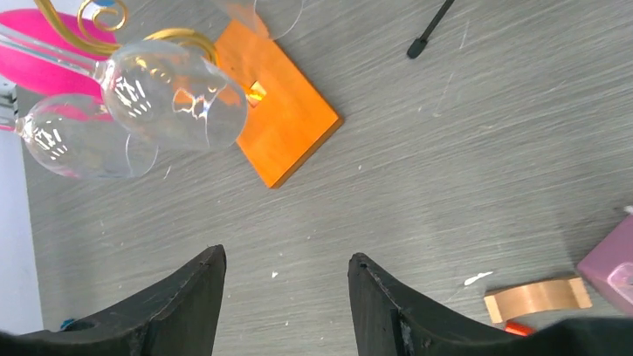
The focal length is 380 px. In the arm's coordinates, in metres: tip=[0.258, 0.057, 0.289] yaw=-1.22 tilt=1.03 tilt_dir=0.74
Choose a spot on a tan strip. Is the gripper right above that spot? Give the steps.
Tan strip: at (553, 294)
Going straight down, the gripper lands at: (432, 236)
Offset right in the image ≈ 0.102 m
Offset up in the image ≈ -0.047 m
Image right, in the arm's axes = (cos(yaw), sin(yaw)) = (cos(-1.22), sin(-1.22)) = (0.344, -0.939)
Image up, in the arm's axes = (-sin(yaw), cos(yaw)) = (0.939, 0.344)
Move = offset right * image right + offset up * image up = 0.102 * (0.344, -0.939) + (-0.047) * (0.939, 0.344) = (-0.009, -0.112) m
New position = tip + move = (0.258, 0.057) + (-0.009, -0.112) = (0.249, -0.055) m
Length of the move = sqrt((-0.009)^2 + (-0.112)^2) = 0.112 m
Lined up (within 0.02 m)? 0.112 >= 0.02, so no
